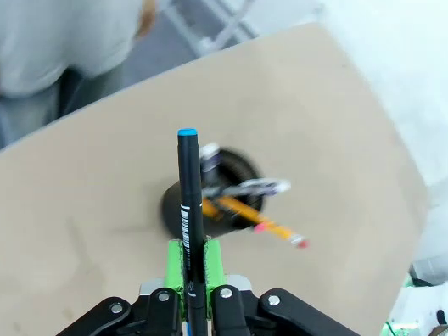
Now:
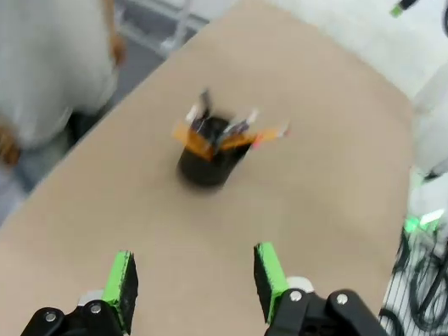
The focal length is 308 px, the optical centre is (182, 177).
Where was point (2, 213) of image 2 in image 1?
out of view
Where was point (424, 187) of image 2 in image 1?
[409, 289]
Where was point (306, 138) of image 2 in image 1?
[321, 212]
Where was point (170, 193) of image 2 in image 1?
[141, 233]
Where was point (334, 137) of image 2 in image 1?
[349, 220]
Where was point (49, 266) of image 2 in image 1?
out of view
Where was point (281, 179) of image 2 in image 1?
[278, 254]
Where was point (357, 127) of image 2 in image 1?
[375, 215]
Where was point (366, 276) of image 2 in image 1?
out of view
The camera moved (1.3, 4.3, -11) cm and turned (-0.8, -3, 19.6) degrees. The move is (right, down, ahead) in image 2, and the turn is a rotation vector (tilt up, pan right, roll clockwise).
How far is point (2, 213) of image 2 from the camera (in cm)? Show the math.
In image 1: out of view, so can't triangulate
Estimated depth ~ 122.1 cm
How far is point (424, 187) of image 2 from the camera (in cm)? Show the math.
In image 1: (409, 289)
Lens distortion: too large to triangulate
Estimated depth ~ 73.2 cm
